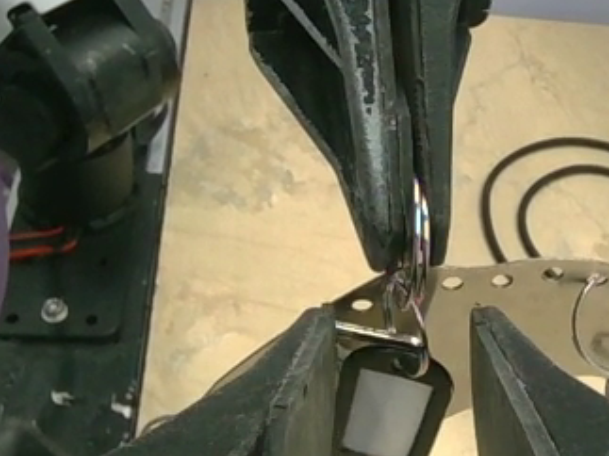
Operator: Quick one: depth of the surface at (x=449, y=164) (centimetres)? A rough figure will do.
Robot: Approximately 14 centimetres
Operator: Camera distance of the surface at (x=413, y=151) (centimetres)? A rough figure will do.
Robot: Approximately 14 centimetres
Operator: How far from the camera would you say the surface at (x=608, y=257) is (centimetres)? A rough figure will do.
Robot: Approximately 54 centimetres
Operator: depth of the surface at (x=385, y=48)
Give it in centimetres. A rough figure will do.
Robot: Approximately 14 centimetres
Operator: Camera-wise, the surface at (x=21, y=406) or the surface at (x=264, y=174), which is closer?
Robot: The surface at (x=21, y=406)
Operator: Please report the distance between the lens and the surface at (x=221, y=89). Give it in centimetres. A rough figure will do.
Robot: Approximately 62 centimetres
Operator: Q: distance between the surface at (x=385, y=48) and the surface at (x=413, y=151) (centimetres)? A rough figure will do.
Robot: Approximately 2 centimetres
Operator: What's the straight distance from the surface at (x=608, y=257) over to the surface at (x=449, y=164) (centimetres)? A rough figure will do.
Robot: Approximately 44 centimetres
